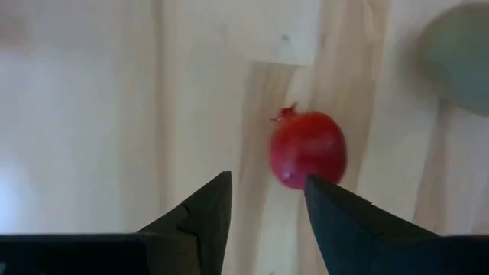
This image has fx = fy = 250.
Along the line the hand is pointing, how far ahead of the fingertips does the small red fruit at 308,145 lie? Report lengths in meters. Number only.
0.024
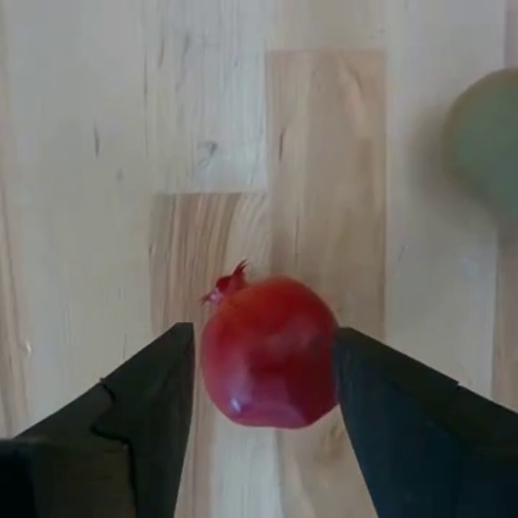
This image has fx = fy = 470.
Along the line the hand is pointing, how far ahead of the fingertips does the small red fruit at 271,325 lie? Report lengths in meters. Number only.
0.023
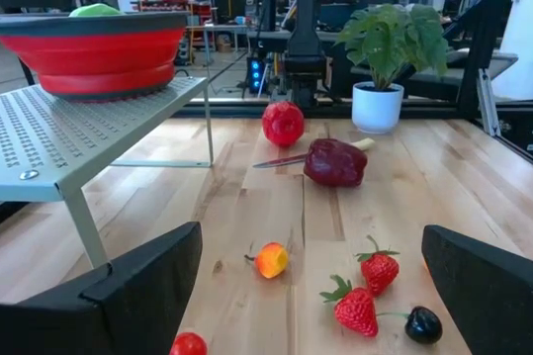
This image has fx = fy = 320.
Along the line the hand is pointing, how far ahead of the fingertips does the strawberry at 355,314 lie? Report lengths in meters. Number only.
0.102
